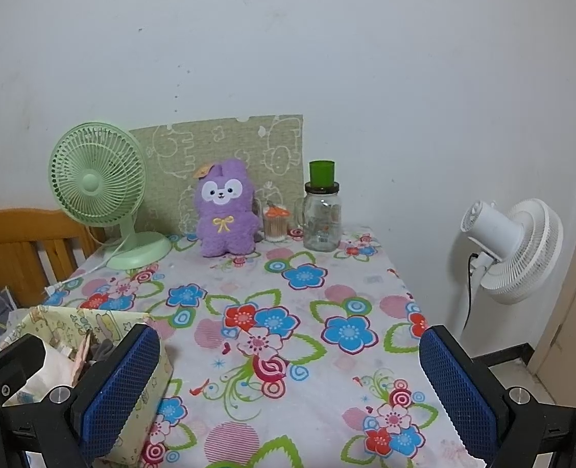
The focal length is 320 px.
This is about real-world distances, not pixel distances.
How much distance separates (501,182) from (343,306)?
67.4 centimetres

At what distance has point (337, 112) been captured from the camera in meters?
0.70

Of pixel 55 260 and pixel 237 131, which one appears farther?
pixel 55 260

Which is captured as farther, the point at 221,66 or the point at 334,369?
the point at 221,66

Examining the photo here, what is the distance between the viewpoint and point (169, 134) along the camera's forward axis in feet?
2.31

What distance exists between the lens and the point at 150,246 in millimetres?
683

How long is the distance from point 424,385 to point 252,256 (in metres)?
0.44

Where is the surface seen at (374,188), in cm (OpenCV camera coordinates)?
(22.1, -11.7, 77.7)

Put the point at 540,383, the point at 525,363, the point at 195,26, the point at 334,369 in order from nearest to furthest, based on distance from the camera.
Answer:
the point at 334,369 < the point at 195,26 < the point at 540,383 < the point at 525,363

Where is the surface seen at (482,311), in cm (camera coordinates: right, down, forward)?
(71.4, 28.1, 97.0)

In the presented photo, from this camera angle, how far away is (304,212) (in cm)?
67.8

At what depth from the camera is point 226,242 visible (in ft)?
2.17

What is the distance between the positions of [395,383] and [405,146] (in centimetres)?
59.1

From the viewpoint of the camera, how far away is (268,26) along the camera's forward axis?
0.61m

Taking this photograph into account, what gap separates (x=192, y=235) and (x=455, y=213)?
2.384ft

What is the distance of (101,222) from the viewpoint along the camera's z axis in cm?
56.7

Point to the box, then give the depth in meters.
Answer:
(87,327), 0.333 meters

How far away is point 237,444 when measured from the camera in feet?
0.89

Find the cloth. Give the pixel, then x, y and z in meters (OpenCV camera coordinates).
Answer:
[291, 322], at (0.006, 0.133, 0.460)
